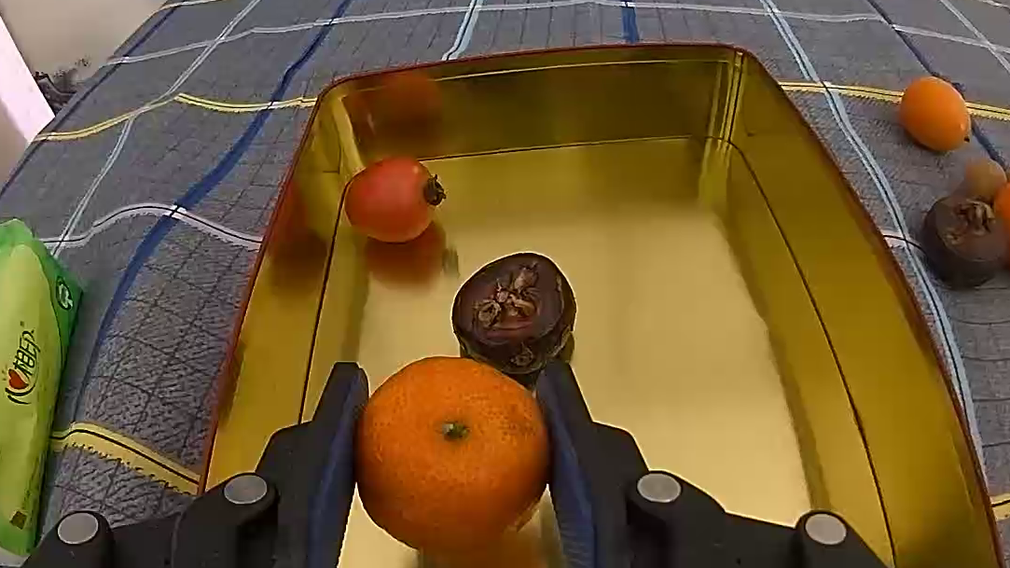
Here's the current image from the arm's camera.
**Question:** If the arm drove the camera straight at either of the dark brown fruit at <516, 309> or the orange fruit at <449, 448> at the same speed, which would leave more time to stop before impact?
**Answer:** the dark brown fruit

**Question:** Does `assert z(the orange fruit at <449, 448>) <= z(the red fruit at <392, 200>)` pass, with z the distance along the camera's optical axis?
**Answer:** yes

